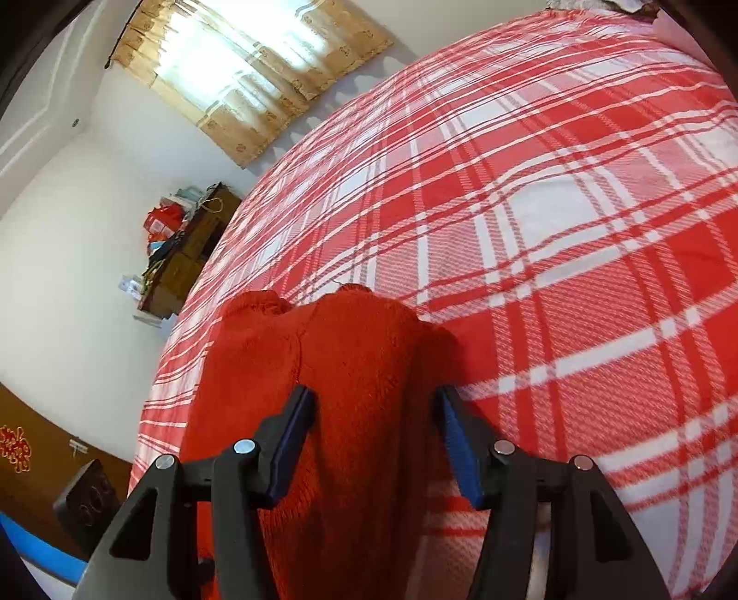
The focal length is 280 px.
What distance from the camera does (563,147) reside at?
0.136 m

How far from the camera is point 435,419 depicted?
0.115 metres

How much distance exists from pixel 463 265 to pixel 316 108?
1794mm

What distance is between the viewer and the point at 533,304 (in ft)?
0.374

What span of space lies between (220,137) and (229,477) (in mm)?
2171

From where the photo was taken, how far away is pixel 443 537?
0.087 m

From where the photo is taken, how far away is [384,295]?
18.4 cm

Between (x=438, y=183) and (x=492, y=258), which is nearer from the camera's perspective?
(x=492, y=258)

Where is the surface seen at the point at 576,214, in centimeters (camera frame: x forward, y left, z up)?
(11.4, -11.0, 5.4)

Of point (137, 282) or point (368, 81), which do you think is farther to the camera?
point (137, 282)

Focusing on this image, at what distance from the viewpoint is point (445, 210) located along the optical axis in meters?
0.186

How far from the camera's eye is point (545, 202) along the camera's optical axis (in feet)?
0.431

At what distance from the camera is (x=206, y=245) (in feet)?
5.599

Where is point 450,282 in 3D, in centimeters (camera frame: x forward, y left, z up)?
(15.4, -4.5, 1.9)

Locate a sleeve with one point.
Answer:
[259,310]

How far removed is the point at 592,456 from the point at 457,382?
0.229 feet

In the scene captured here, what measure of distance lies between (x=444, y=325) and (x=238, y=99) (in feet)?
6.495

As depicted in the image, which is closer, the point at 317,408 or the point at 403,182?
the point at 317,408
